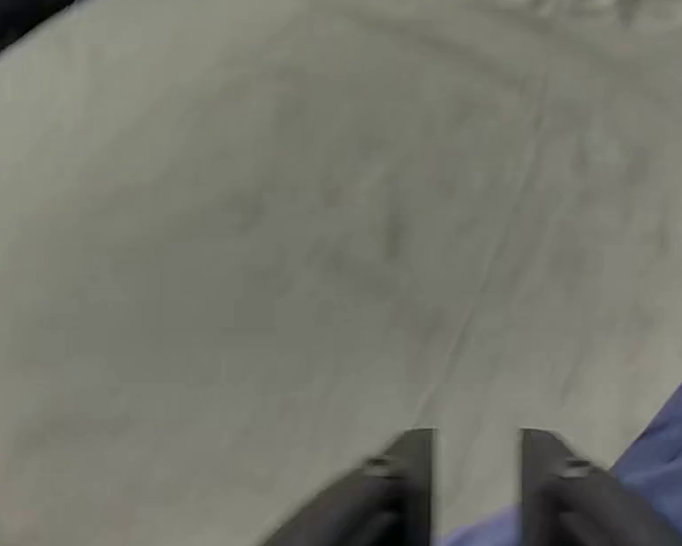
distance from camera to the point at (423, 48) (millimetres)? approximately 411 millimetres
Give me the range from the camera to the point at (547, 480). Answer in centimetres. approximately 8.1 centimetres
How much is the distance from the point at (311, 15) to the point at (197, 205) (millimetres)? approximately 288 millimetres
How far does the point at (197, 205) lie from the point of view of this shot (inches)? approximately 12.5 inches
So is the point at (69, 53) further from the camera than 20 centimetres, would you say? yes
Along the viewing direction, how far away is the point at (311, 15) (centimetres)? approximately 48.8 centimetres
